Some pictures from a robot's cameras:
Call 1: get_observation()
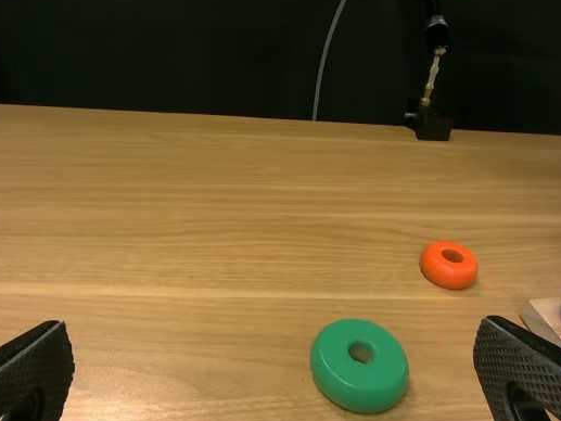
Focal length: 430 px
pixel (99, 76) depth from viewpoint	65 cm
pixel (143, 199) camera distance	40 cm
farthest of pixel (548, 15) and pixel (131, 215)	pixel (548, 15)
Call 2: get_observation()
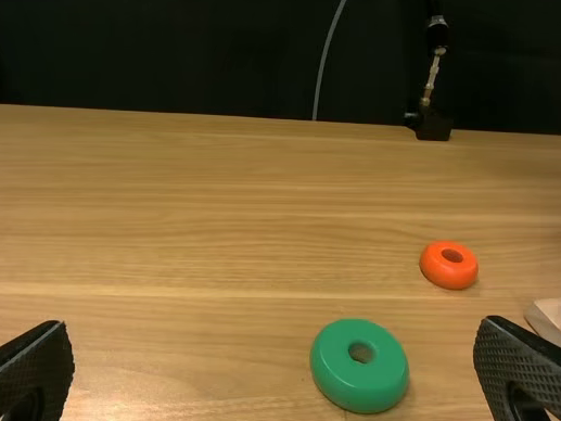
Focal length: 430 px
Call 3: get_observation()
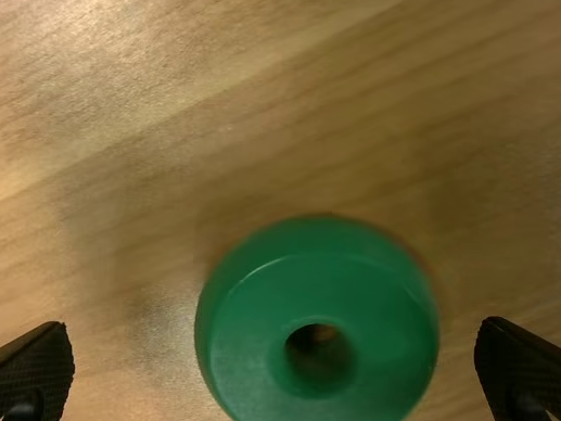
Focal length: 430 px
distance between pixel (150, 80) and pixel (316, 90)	4 cm
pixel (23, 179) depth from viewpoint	11 cm
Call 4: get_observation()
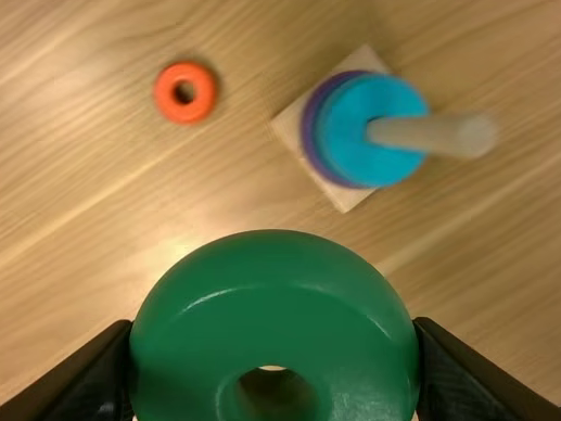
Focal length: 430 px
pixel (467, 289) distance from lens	34 cm
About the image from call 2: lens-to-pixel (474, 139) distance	61 cm
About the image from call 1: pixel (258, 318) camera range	29 cm
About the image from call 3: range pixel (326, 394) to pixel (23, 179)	9 cm
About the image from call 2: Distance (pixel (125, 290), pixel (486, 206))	37 cm
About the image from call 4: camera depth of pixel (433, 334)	8 cm
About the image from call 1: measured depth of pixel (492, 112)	74 cm
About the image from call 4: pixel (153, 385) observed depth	8 cm
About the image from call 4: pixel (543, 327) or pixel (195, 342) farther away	pixel (543, 327)
